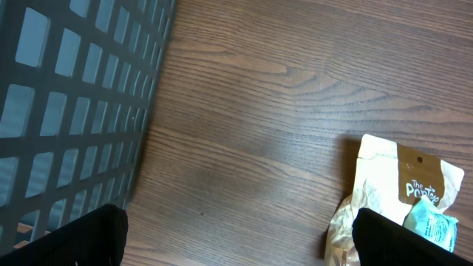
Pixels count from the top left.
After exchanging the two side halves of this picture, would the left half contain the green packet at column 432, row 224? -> yes
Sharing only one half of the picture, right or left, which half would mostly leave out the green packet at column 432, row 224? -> left
